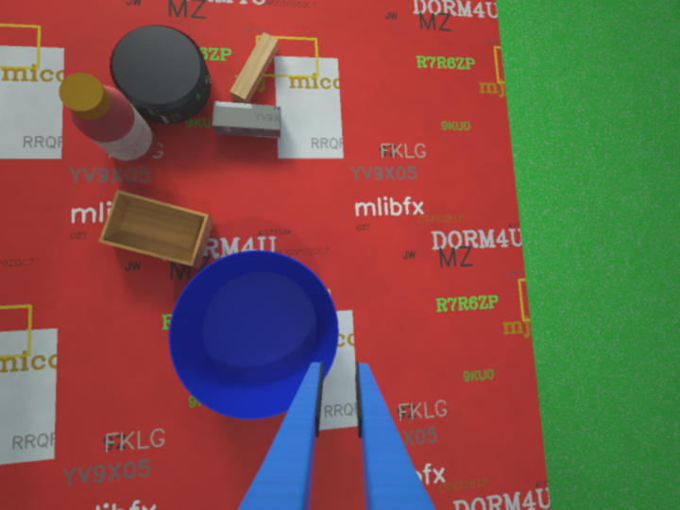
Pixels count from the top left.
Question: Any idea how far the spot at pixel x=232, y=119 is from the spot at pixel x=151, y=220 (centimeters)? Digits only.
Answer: 13

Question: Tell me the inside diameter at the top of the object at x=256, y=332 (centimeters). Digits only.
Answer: 13

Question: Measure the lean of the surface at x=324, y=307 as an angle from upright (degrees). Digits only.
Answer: 14

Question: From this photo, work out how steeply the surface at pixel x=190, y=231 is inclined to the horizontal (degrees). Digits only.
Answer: 0

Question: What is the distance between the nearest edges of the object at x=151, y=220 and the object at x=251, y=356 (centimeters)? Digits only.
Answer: 2

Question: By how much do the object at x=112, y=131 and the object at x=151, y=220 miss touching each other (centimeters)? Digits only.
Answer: 3

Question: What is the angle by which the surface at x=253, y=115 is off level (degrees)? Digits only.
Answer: 0

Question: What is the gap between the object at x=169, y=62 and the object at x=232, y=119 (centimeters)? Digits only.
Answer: 1

